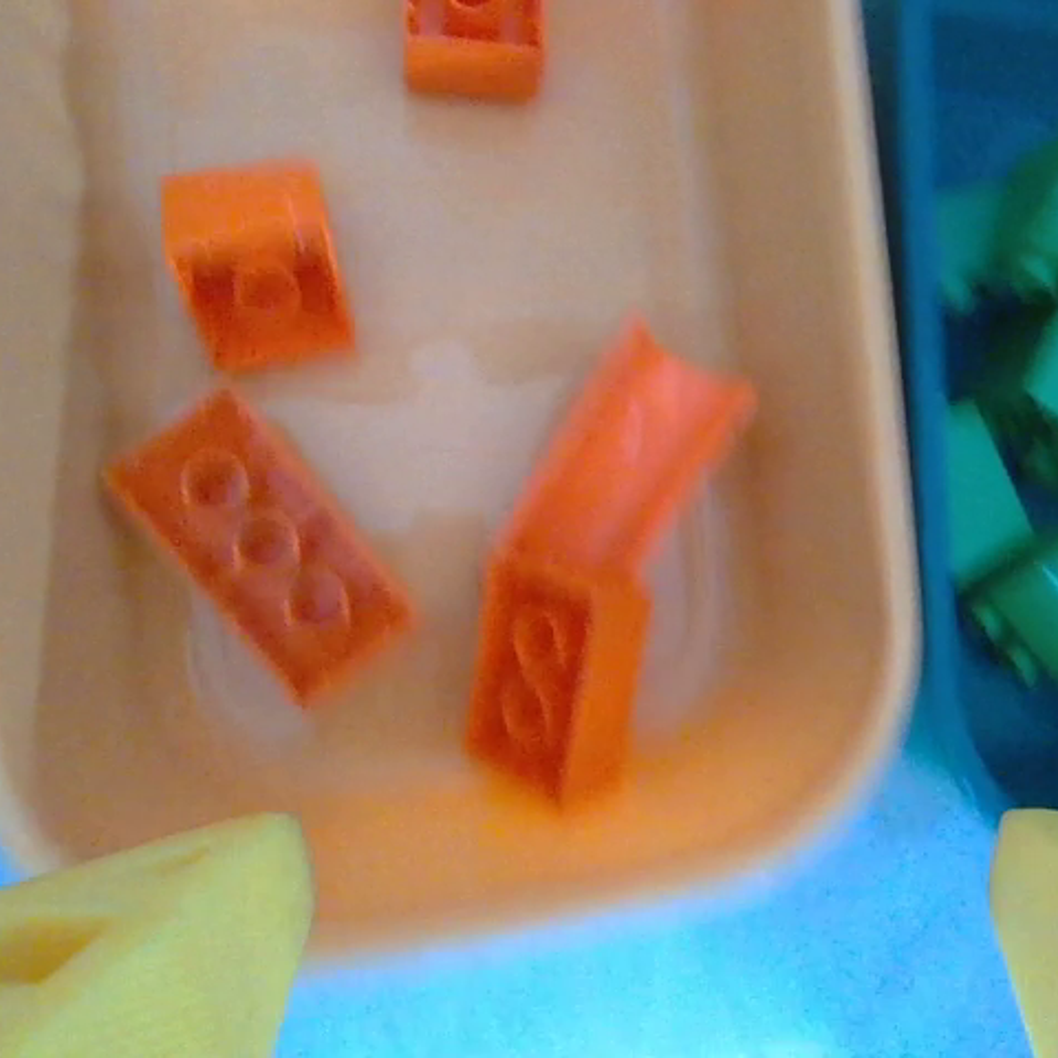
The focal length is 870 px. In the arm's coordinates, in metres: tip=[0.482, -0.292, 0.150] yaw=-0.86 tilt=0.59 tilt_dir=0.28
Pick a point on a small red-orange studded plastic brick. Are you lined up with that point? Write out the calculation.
Small red-orange studded plastic brick: pixel (563, 627)
Going straight down, the gripper lands at: (524, 729)
Gap right in the image ~ 0.008 m
Gap up in the image ~ 0.023 m
Image right, in the arm's axes = (cos(yaw), sin(yaw)) = (cos(-0.86), sin(-0.86)) = (0.652, -0.758)
Image up, in the arm's axes = (-sin(yaw), cos(yaw)) = (0.758, 0.652)
Move = gap right * image right + gap up * image up = 0.008 * (0.652, -0.758) + 0.023 * (0.758, 0.652) = (0.023, 0.009) m
Goal = tip + move = (0.482, -0.292) + (0.023, 0.009) = (0.505, -0.283) m
Distance to move = sqrt(0.023**2 + 0.009**2) = 0.025 m
Lined up (within 0.02 m)? 0.025 >= 0.02, so no
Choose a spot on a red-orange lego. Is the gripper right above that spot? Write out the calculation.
Red-orange lego: pixel (230, 501)
Going straight down, the gripper lands at: (524, 729)
Gap right in the image ~ -0.061 m
Gap up in the image ~ 0.049 m
Image right, in the arm's axes = (cos(yaw), sin(yaw)) = (cos(-0.86), sin(-0.86)) = (0.652, -0.758)
Image up, in the arm's axes = (-sin(yaw), cos(yaw)) = (0.758, 0.652)
Move = gap right * image right + gap up * image up = -0.061 * (0.652, -0.758) + 0.049 * (0.758, 0.652) = (-0.003, 0.078) m
Goal = tip + move = (0.482, -0.292) + (-0.003, 0.078) = (0.479, -0.214) m
Distance to move = sqrt((-0.003)**2 + 0.078**2) = 0.078 m
Lined up (within 0.02 m)? 0.078 >= 0.02, so no
